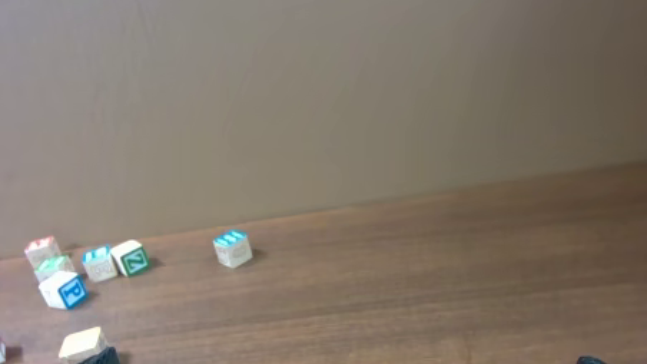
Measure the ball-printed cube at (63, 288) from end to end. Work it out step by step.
Real size ≈ 4.0 cm
Edge pixels: (56, 274), (72, 306)
Apparent size = √((72 - 56)² + (306 - 274)²) = 36 px
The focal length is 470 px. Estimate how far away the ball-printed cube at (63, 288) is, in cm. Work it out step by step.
Depth = focal length × real size / apparent size = 470 × 4.0 / 36 = 52.2 cm
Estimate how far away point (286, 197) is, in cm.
63.2
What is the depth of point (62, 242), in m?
0.654
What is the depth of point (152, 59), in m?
0.555
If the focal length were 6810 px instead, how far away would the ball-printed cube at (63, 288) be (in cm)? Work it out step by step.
Depth = focal length × real size / apparent size = 6810 × 4.0 / 36 = 756.7 cm
